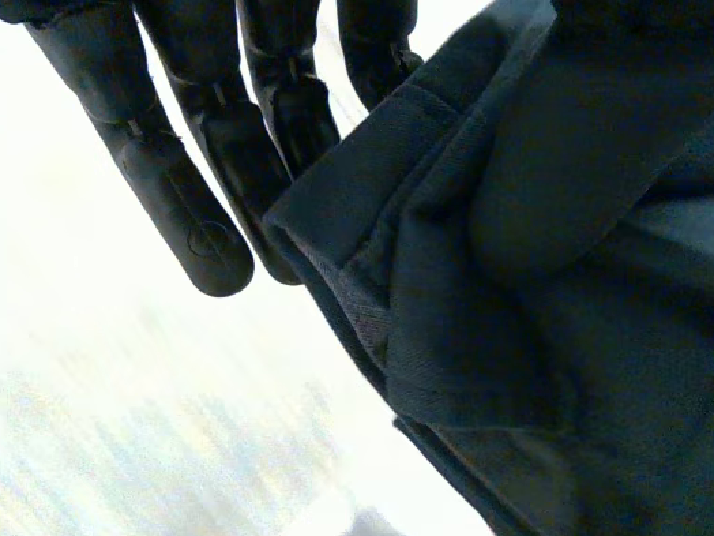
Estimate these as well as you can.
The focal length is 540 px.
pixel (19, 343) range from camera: 0.44m
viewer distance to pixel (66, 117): 0.44m
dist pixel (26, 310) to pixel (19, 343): 0.03m
